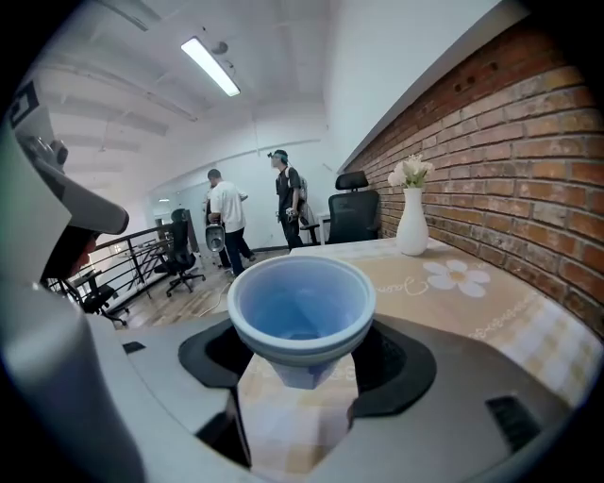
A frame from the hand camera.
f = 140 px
Q1. Depth estimate for the point at (382,311), please. (Unit: m) Leave out the unit.
A1. 0.210

Q2. How much distance separates the camera from the point at (359,146)? (Unit: m) Leave out the unit.
A2. 1.196

Q3. Along the viewing direction, how far away is the point at (339,205)? (Unit: m) Leave out the unit.
A3. 1.420

Q4. Is the point at (191,230) nearer the camera than the point at (419,145), or is it the reverse?
A4. point at (419,145)

Q5. Depth estimate for the point at (432,210), please. (Unit: m) Leave out the unit.
A5. 0.591

Q6. What's the camera depth reading for the point at (419,140)? (Unit: m) Leave out the unit.
A6. 0.559

